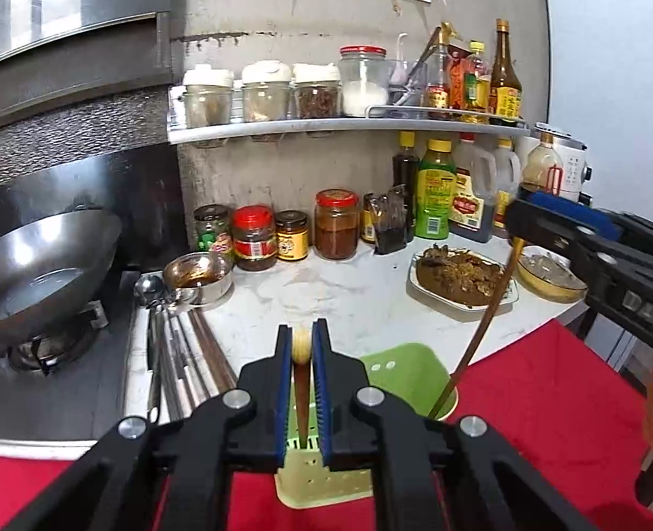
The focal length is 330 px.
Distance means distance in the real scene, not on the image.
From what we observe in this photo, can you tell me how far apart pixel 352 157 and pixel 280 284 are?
0.310 meters

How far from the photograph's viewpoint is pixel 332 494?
0.822 feet

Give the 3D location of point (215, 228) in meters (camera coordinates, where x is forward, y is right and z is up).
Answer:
(0.580, -0.202, 0.067)

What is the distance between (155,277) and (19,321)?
302 mm

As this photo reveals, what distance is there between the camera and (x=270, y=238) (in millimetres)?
623

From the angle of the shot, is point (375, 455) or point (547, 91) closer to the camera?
point (375, 455)

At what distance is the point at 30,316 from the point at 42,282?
23.9 cm

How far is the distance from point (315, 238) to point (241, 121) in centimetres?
28.8

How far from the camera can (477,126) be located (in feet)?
1.993

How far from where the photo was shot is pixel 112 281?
1.801 feet

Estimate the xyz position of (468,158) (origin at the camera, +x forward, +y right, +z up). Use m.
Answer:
(0.722, 0.346, 0.255)

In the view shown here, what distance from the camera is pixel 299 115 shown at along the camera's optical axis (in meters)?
0.513

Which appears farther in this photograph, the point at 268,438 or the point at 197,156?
the point at 197,156

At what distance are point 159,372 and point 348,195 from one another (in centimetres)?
46.6

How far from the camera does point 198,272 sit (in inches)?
21.81

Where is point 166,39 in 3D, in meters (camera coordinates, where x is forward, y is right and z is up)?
(0.403, -0.254, 0.371)

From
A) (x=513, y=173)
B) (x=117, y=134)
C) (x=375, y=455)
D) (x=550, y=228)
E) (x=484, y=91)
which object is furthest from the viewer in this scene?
(x=513, y=173)

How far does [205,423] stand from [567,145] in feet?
3.106

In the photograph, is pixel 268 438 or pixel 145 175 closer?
pixel 268 438

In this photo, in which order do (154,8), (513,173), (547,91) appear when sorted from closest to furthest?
(154,8), (513,173), (547,91)

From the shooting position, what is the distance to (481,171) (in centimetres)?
72.1

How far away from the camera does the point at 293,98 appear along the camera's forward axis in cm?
50.0

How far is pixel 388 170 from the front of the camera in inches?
28.73
